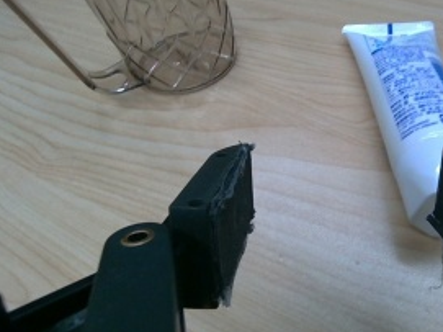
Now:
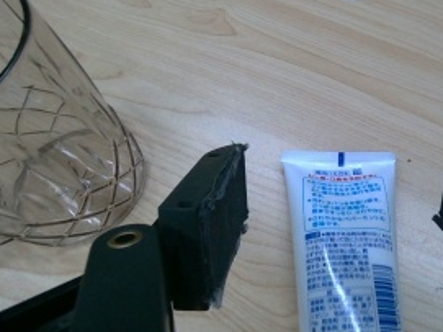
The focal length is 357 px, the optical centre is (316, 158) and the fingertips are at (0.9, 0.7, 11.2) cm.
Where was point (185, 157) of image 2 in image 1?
[265, 42]
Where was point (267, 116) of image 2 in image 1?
[325, 17]
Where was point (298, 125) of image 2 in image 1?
[350, 18]
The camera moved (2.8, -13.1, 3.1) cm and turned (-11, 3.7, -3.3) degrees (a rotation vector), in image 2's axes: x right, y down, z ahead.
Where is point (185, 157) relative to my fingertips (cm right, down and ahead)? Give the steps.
Same point in image 1: (265, 42)
Lens distortion: small
Corrected for the turn = (265, 42) rotated by (11, -3.7, 3.3) degrees = (245, -46)
Disparity in y = -46 - 157 = -203 px
Pixels from centre = -46 - 158 = -204 px
Depth = (focal length * move down - pixels from centre * move ahead) / disparity = (357 * (-13.1) - (-204) * 3.1) / (-203) = (-4676.7 - (-632.4)) / (-203) = -4044.3 / (-203) = 19.9 cm
Right of the camera = (x - centre x) * depth / focal length = (185 - 316) * 19.9 / 357 = -7.3 cm
Down from the camera = (y - centre y) * depth / focal length = (157 - 158) * 19.9 / 357 = -0.1 cm
Offset = (right, down, depth) - fingertips = (-7.3, -0.1, 19.9) - (0.9, 0.7, 11.2) = (-8.2, -0.8, 8.7) cm
Between the fingers? no
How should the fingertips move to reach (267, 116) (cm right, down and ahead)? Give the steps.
Same point in image 1: (325, 17)
Lens distortion: small
Corrected for the turn = (325, 17) rotated by (11, -3.7, 3.3) degrees = (313, -70)
Disparity in y = -70 - 116 = -186 px
Pixels from centre = -70 - 158 = -228 px
Depth = (focal length * move down - pixels from centre * move ahead) / disparity = (357 * (-13.1) - (-228) * 3.1) / (-186) = (-4676.7 - (-706.8)) / (-186) = -3969.9 / (-186) = 21.3 cm
Right of the camera = (x - centre x) * depth / focal length = (267 - 316) * 21.3 / 357 = -2.9 cm
Down from the camera = (y - centre y) * depth / focal length = (116 - 158) * 21.3 / 357 = -2.5 cm
Offset = (right, down, depth) - fingertips = (-2.9, -2.5, 21.3) - (0.9, 0.7, 11.2) = (-3.8, -3.2, 10.1) cm
Between the fingers? no
